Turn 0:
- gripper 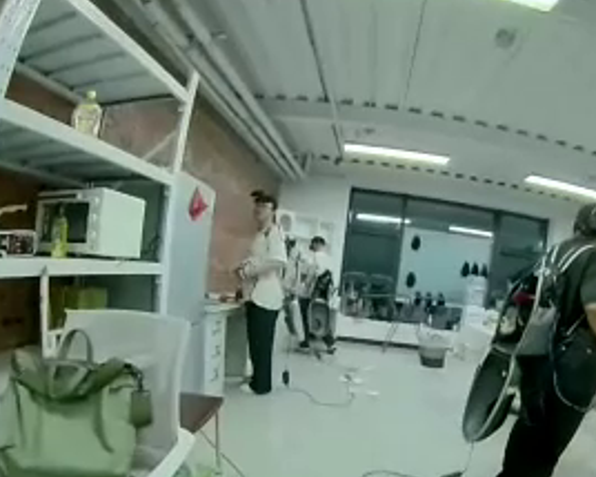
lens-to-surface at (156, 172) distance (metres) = 1.52
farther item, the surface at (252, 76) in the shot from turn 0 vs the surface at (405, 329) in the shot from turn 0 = surface at (405, 329) in the shot from turn 0
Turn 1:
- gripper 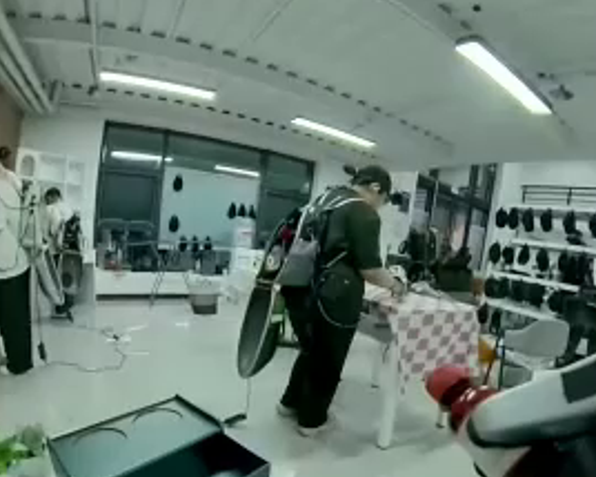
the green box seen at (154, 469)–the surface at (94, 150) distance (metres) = 4.93
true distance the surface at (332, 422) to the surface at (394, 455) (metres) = 0.45
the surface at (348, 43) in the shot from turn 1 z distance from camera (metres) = 2.93
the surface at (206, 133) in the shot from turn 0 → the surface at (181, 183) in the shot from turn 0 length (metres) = 1.51
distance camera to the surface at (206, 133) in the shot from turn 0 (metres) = 3.13
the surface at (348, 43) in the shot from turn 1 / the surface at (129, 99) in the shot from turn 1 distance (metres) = 3.15
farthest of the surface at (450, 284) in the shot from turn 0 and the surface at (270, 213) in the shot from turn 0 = surface at (450, 284) in the shot from turn 0
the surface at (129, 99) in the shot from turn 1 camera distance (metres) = 4.60
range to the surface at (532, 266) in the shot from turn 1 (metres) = 3.02
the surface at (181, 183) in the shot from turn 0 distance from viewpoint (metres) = 1.78
